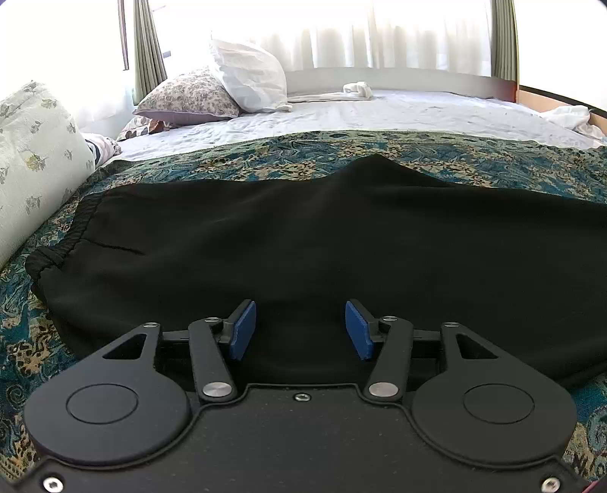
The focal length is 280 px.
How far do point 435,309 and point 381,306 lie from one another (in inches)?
1.29

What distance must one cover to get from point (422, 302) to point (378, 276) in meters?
0.034

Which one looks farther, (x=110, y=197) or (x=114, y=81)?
(x=114, y=81)

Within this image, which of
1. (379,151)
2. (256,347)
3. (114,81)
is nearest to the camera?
(256,347)

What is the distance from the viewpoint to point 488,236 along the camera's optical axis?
196mm

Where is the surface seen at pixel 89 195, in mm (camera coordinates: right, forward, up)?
(-258, 273, 53)

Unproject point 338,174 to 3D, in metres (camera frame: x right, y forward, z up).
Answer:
(0.038, 0.282, 0.066)

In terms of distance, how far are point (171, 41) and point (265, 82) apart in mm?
992

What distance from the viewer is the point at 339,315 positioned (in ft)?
0.511

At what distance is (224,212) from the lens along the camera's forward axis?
256mm

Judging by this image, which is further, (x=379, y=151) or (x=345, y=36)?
(x=345, y=36)

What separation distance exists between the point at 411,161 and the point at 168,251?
34.1 centimetres

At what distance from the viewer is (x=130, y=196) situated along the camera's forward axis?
26.4 cm

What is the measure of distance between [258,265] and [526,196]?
0.261 meters

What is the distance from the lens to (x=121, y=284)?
0.180 m

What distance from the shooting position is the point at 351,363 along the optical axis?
4.95 inches

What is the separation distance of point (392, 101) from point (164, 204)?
1.028 meters

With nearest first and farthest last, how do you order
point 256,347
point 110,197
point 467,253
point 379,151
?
point 256,347
point 467,253
point 110,197
point 379,151

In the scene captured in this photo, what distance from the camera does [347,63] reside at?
1.370m

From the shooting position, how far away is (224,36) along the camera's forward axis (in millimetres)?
828

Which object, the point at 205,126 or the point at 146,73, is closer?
the point at 205,126

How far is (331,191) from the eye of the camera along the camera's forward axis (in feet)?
0.850

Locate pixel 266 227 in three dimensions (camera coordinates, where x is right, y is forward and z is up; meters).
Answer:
(-0.028, 0.232, 0.010)
